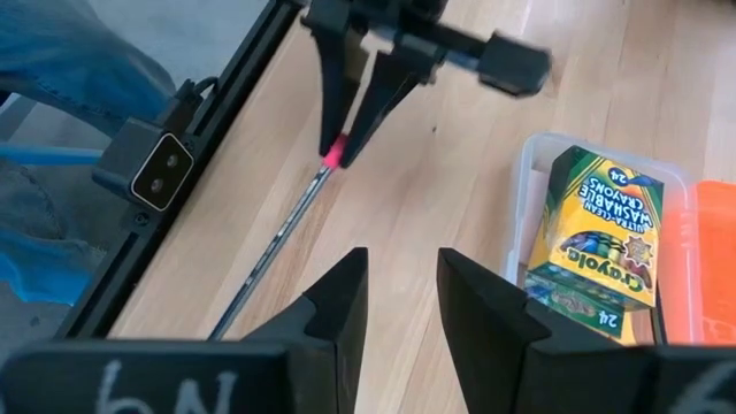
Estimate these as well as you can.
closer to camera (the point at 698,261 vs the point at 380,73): the point at 380,73
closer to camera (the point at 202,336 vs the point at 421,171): the point at 202,336
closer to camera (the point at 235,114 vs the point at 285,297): the point at 285,297
